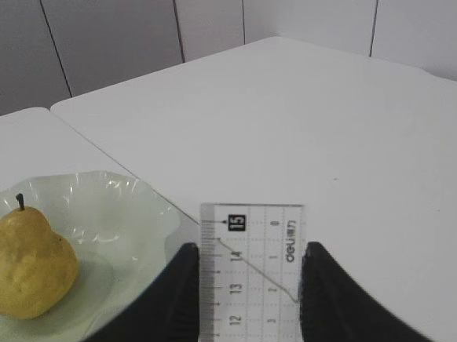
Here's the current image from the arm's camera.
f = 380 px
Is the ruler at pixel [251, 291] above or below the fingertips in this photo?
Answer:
below
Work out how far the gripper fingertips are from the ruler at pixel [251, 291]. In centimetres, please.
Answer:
approx. 1.1cm
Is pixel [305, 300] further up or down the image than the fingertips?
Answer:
down
